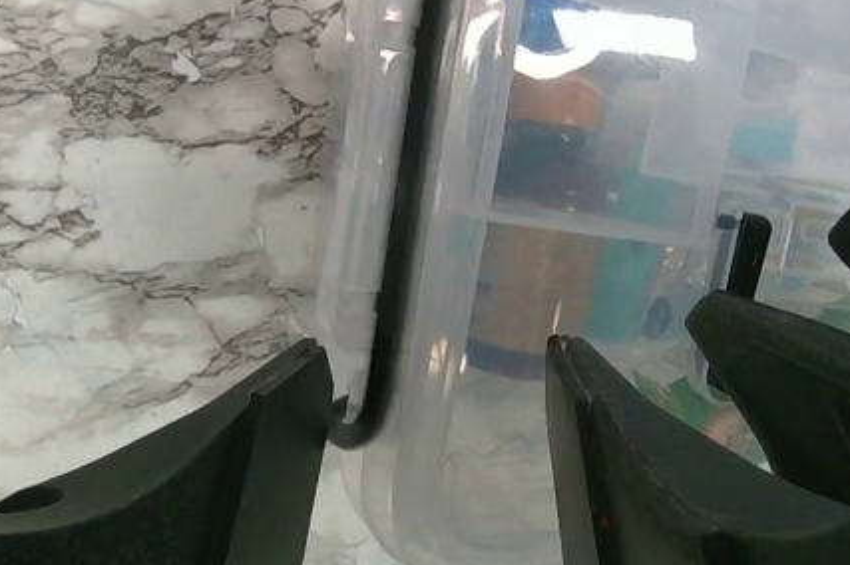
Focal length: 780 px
**Question:** How distant is the lid from the gripper fingertips?
Options: 9 cm | 6 cm
**Answer:** 9 cm

